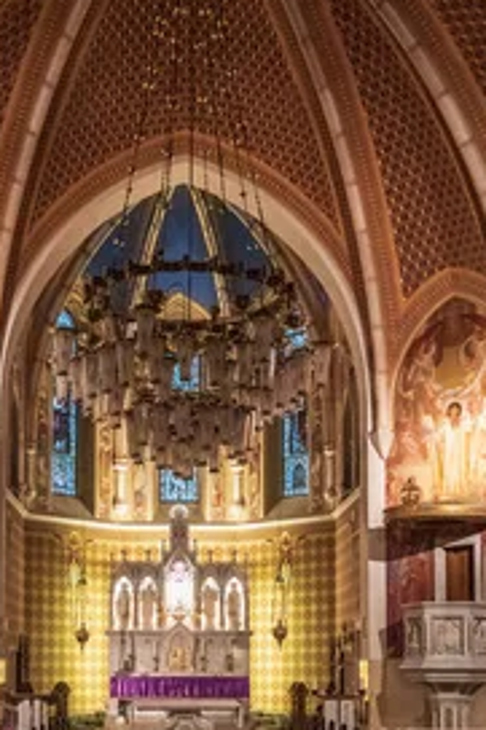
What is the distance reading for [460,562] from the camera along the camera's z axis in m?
25.5

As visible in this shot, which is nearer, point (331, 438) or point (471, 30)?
point (471, 30)

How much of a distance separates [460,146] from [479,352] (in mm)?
3234

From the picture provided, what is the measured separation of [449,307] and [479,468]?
2226 millimetres

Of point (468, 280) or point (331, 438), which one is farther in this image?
point (331, 438)

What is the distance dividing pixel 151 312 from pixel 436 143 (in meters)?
7.88

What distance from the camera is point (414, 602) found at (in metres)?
25.7

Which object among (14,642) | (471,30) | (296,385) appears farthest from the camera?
(14,642)

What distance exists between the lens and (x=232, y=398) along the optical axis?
1906 cm

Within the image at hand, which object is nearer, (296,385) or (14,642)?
(296,385)

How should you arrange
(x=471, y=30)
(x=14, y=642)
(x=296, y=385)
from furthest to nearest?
(x=14, y=642), (x=471, y=30), (x=296, y=385)

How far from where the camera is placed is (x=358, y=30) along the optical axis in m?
24.6

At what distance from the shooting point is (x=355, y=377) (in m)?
28.7

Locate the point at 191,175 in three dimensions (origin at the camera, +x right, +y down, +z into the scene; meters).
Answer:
(-0.72, -2.69, 27.39)

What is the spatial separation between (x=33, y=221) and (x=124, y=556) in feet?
34.3

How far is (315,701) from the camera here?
33290 millimetres

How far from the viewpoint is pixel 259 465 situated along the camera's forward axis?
36.5 metres

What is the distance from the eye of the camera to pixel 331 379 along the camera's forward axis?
32.1 meters

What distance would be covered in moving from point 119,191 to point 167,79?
1.90 metres

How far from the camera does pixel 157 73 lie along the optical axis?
25.9 metres

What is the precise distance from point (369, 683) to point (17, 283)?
23.6 ft

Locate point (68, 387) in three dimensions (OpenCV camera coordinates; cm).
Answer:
(-189, 25, 2098)

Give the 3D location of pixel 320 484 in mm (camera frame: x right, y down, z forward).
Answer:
(1354, 2078, 33907)
